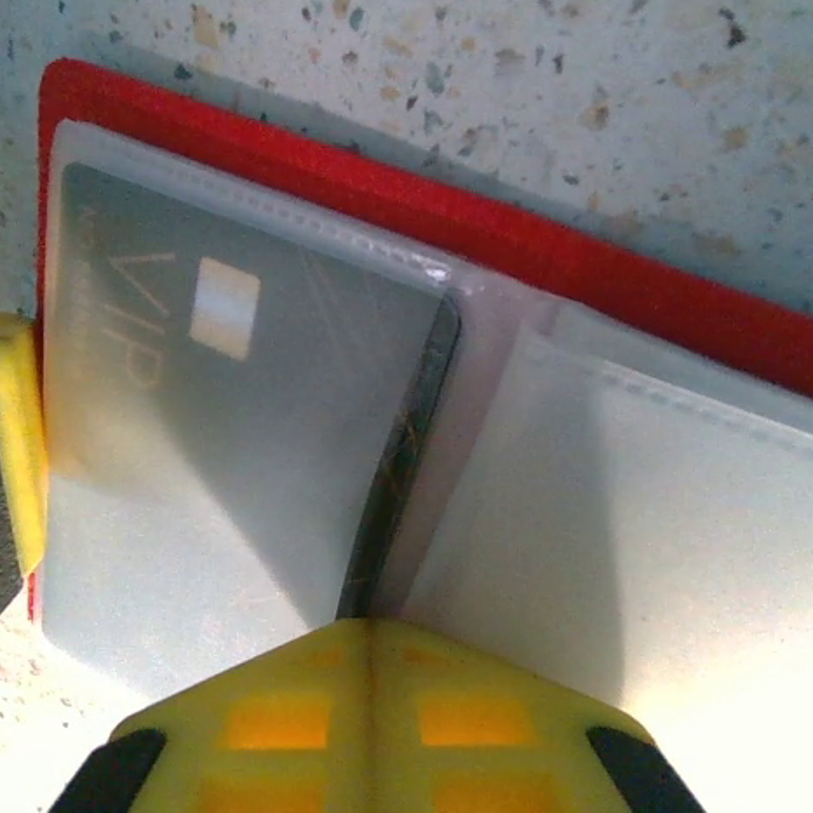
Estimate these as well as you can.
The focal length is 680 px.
> If the arm must stay on the far side of the grey credit card marked VIP at pixel 221,413 from the red folder at pixel 639,291, which side of the grey credit card marked VIP at pixel 221,413 should it be on, right or left?
left
> If motion from the red folder at pixel 639,291's position to the grey credit card marked VIP at pixel 221,413's position continued one more equal step, would it end up to the left or right of the grey credit card marked VIP at pixel 221,413?
left
